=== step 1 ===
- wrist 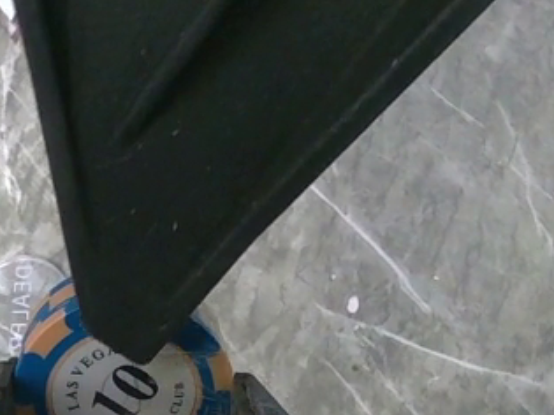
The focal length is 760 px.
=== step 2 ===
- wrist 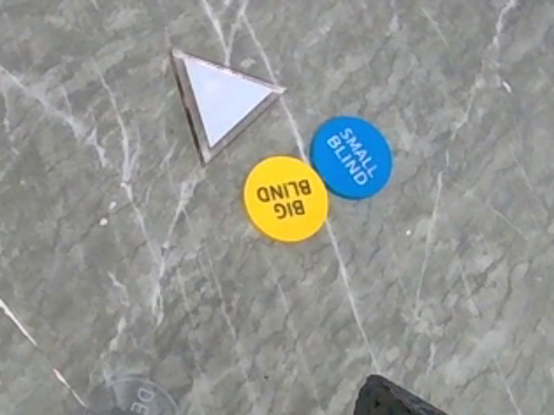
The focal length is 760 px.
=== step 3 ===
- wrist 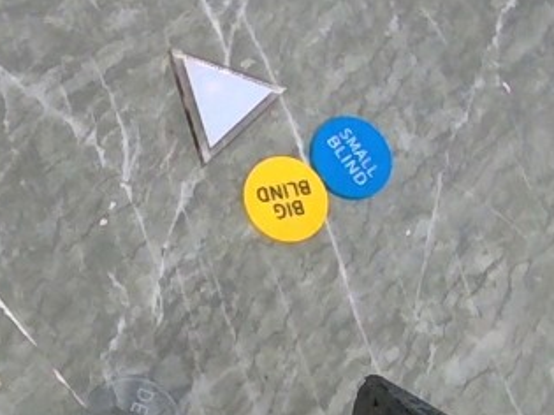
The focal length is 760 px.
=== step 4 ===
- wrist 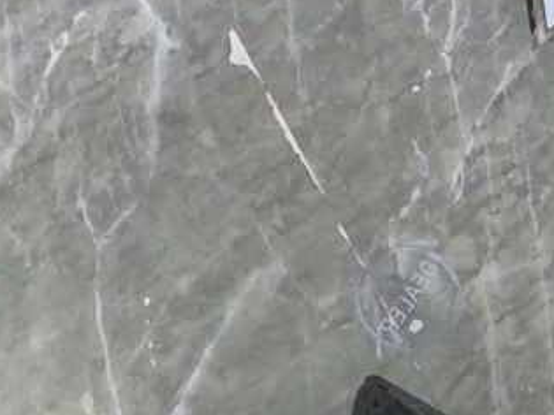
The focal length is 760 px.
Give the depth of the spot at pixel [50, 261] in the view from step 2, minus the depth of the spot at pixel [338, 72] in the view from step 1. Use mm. 276 mm
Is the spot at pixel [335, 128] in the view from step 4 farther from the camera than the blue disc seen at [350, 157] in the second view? no
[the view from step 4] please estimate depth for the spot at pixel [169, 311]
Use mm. about 358 mm
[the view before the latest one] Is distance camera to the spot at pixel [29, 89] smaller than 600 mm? yes
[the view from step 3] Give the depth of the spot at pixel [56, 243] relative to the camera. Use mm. about 383 mm
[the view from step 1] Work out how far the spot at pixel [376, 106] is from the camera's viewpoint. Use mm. about 99 mm
